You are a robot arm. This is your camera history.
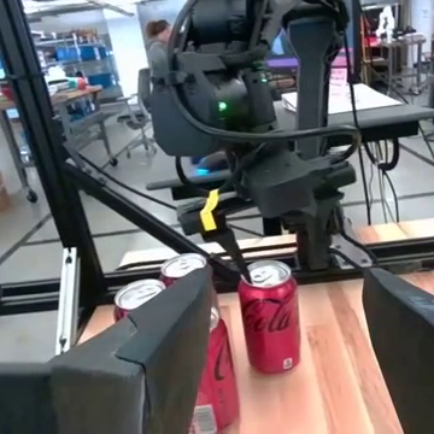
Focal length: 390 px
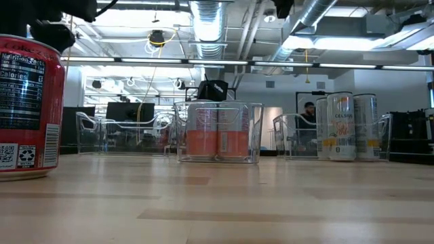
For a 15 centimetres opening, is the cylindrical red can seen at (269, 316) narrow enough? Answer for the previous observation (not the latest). Yep.
